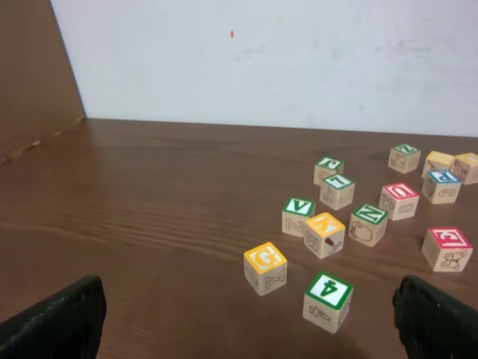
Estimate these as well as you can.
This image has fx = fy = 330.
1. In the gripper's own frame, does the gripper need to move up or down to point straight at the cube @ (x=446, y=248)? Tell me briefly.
Move down.
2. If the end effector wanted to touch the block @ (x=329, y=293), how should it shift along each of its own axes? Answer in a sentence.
It's 2.5 inches right, 4.8 inches down and 4.7 inches forward in the gripper's frame.
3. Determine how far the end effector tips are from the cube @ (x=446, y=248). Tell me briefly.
Estimated at 10.5 inches.
